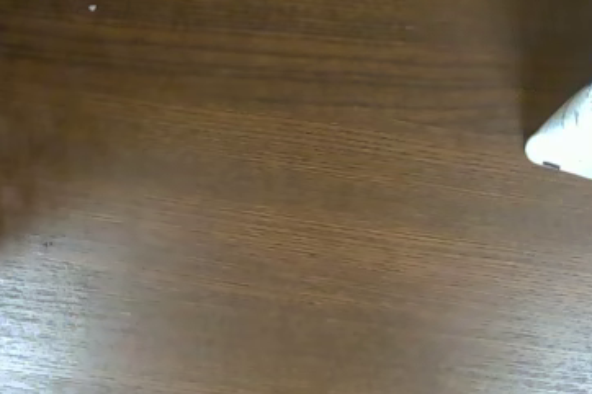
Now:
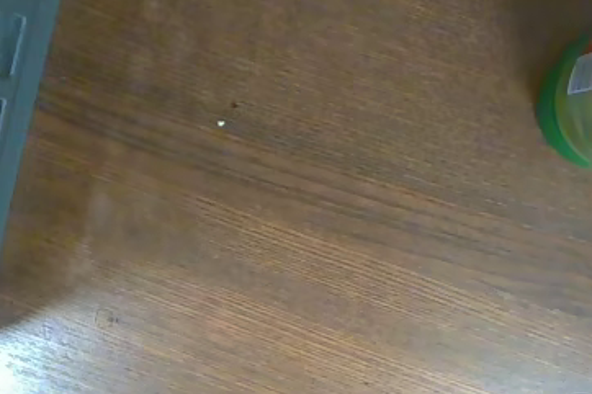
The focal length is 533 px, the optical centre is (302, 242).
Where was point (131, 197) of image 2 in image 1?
[26, 111]
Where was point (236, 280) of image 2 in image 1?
[154, 175]
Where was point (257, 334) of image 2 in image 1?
[190, 227]
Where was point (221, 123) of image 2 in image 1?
[93, 7]
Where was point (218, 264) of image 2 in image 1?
[131, 162]
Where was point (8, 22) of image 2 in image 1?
out of view
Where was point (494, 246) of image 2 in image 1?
[413, 77]
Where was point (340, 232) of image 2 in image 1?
[246, 100]
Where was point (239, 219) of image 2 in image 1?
[140, 110]
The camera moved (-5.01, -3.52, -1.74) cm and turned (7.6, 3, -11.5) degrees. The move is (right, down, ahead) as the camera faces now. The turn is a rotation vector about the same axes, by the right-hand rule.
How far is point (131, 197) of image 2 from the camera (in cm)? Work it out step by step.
Same point in image 1: (26, 111)
Lens distortion: small
Without the rotation = (26, 111) rotated by (-7.6, -3, 11.5) degrees = (24, 127)
Parallax in x = 24 - 131 = -107 px
Pixels from centre = 24 - 302 = -278 px
Depth = (focal length * move right - pixels from centre * move ahead) / parallax = (533 * (-5.01) - (-278) * (-1.74)) / (-107) = (-2670.33 - 483.72) / (-107) = -3154.05 / (-107) = 29.5 cm
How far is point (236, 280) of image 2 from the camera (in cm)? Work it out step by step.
Same point in image 1: (154, 175)
Lens distortion: small
Without the rotation = (154, 175) rotated by (-7.6, -3, 11.5) degrees = (135, 214)
Parallax in x = 135 - 236 = -101 px
Pixels from centre = 135 - 302 = -167 px
Depth = (focal length * move right - pixels from centre * move ahead) / parallax = (533 * (-5.01) - (-167) * (-1.74)) / (-101) = (-2670.33 - 290.58) / (-101) = -2960.91 / (-101) = 29.3 cm
